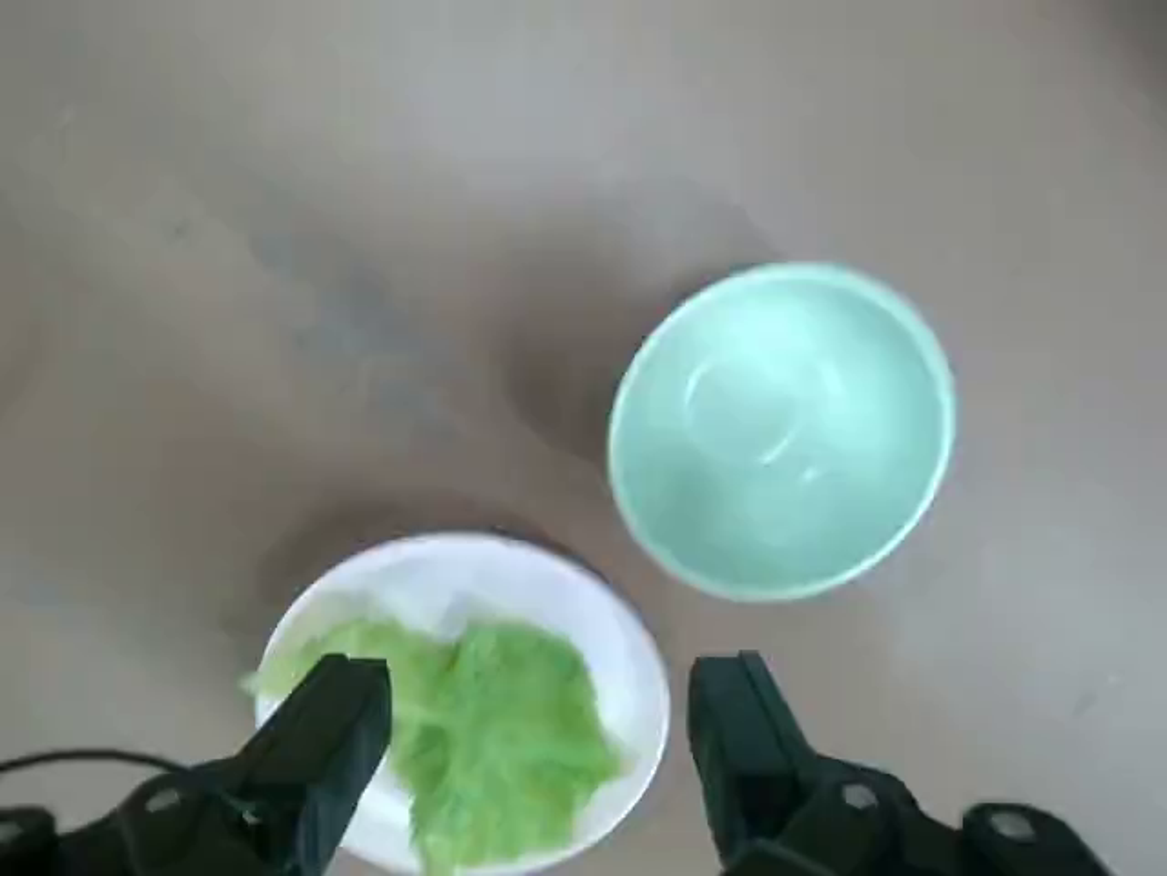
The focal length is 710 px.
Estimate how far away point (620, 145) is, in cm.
26.1
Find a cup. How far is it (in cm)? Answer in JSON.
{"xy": [781, 429], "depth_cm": 28.5}
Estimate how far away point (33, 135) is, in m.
0.256
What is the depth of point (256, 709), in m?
0.333
